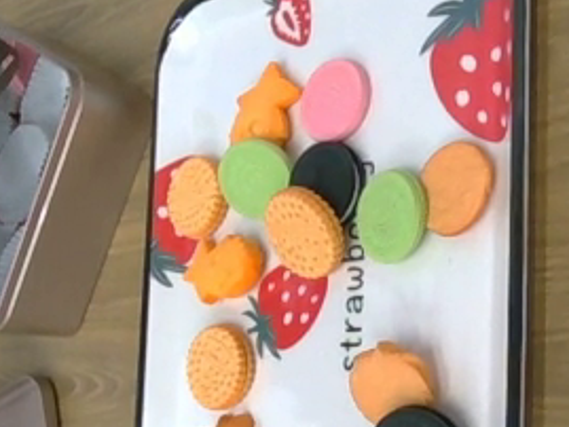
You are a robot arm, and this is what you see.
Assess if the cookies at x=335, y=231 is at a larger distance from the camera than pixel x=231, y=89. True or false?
false
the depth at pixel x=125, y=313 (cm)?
56.4 cm
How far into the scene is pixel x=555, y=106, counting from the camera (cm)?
35.8 cm
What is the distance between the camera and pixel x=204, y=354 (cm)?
47.7 cm
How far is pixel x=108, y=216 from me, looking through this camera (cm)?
58.2 cm
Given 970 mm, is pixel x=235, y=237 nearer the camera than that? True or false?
true
